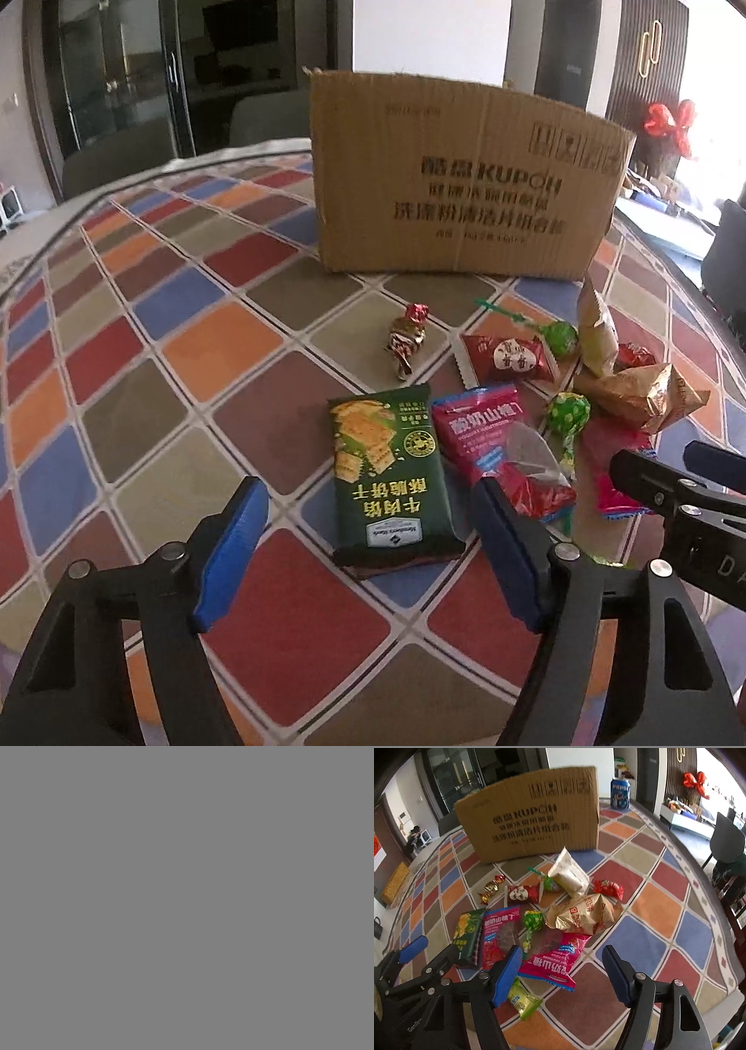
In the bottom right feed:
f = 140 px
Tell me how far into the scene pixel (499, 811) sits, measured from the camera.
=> 16.7 cm
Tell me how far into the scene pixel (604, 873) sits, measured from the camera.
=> 20.8 cm
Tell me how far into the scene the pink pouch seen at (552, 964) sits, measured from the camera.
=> 11.9 cm
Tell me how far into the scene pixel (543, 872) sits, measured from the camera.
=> 22.5 cm
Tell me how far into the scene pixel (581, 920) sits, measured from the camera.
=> 13.1 cm
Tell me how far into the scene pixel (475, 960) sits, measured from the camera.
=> 14.8 cm
